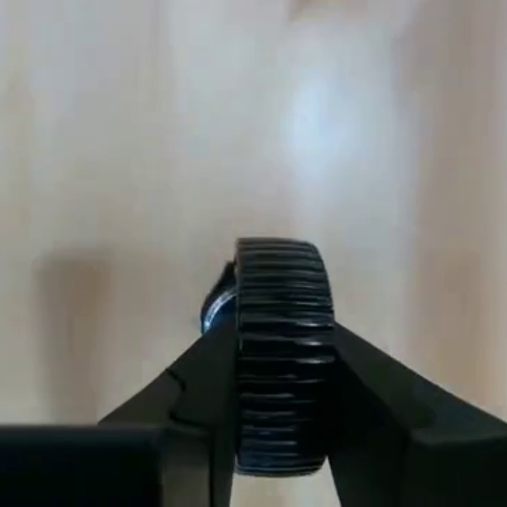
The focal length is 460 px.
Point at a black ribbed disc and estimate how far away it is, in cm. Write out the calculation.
Pixel: (278, 302)
Edges: (284, 238), (288, 474)
Apparent size = √((288 - 284)² + (474 - 238)²) = 236 px
Physical size ≈ 5.0 cm
Distance = focal length × physical size / apparent size = 460 × 5.0 / 236 = 9.7 cm
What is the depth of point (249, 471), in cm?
9.3
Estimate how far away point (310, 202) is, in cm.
16.0
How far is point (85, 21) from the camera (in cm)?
14.4
